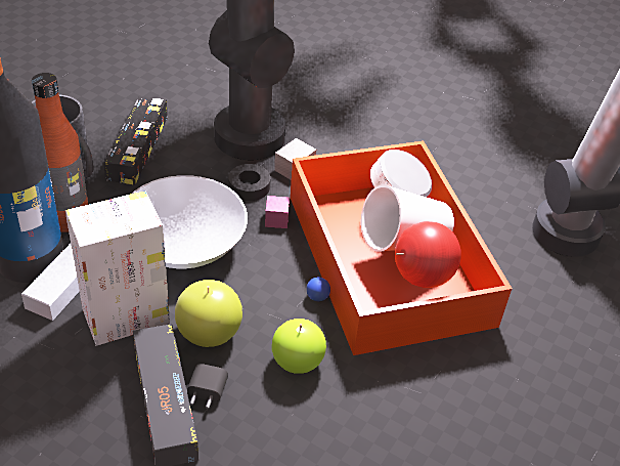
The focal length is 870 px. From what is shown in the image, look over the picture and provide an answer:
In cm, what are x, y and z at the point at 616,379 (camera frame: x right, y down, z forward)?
(38.1, 18.2, 108.2)

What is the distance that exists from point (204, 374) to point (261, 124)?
17.82 inches

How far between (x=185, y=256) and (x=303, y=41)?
58.7cm

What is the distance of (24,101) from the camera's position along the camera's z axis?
0.99 metres

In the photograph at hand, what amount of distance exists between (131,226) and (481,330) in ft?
1.53

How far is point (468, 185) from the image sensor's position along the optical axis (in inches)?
52.43

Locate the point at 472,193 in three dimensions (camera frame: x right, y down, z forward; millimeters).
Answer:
(246, -61, 1320)

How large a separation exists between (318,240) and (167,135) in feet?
1.17

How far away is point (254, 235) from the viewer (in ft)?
4.02

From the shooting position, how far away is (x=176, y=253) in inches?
46.57

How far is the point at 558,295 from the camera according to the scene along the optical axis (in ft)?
3.87

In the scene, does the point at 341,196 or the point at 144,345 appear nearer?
the point at 144,345

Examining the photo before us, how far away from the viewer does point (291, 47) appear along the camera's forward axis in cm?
125.1

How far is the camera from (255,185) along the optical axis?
4.169ft

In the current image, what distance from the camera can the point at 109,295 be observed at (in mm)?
1018

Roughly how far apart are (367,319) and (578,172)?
0.36 m

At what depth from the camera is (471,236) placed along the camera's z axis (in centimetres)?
115.6

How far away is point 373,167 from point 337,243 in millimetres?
117

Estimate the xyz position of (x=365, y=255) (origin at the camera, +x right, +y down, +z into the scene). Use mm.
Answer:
(77, 31, 1205)

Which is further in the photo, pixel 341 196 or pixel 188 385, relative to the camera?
pixel 341 196
